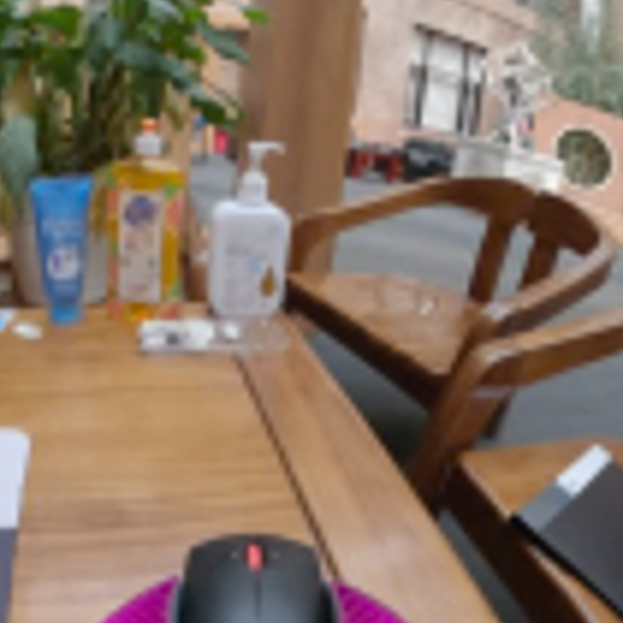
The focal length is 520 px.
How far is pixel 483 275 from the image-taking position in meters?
1.458

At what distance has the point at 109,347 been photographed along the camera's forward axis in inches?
19.42

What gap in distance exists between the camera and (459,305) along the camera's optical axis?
1336mm

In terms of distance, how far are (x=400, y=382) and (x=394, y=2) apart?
24.372 ft

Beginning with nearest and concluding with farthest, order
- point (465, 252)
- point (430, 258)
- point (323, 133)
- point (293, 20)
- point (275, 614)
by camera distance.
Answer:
point (275, 614)
point (293, 20)
point (323, 133)
point (430, 258)
point (465, 252)

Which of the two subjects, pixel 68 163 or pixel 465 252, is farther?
pixel 465 252

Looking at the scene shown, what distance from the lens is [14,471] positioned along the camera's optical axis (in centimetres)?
29.9

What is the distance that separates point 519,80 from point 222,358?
21.167 feet

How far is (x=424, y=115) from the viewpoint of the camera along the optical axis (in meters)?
7.385

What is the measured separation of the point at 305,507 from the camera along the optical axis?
1.079 feet

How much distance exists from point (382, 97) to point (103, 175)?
23.004 ft

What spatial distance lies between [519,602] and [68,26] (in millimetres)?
1297

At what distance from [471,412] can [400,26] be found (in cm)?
759.7

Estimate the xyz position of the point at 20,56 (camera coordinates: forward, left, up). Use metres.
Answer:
(0.731, 0.486, 0.480)

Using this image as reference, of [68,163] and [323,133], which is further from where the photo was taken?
[323,133]

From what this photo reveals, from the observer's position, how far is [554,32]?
6842 millimetres

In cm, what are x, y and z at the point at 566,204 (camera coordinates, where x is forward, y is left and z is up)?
(121.0, -66.2, 29.7)

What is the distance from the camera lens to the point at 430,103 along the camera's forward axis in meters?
7.332

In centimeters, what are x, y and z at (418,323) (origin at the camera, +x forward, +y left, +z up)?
(114.8, -23.9, -2.1)

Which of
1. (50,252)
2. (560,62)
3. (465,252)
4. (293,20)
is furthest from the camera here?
(560,62)

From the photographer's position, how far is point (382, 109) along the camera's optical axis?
7170 millimetres

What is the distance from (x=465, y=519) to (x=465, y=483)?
0.162 feet

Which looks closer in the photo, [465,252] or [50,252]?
[50,252]
